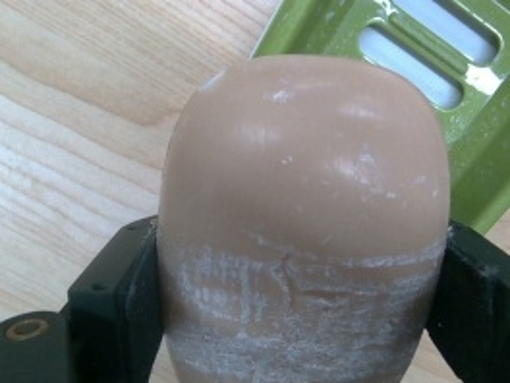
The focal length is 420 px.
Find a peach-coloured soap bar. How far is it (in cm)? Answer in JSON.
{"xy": [304, 219], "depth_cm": 6.6}
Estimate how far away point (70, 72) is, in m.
0.16
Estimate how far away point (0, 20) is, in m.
0.15
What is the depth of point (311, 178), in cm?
6.5
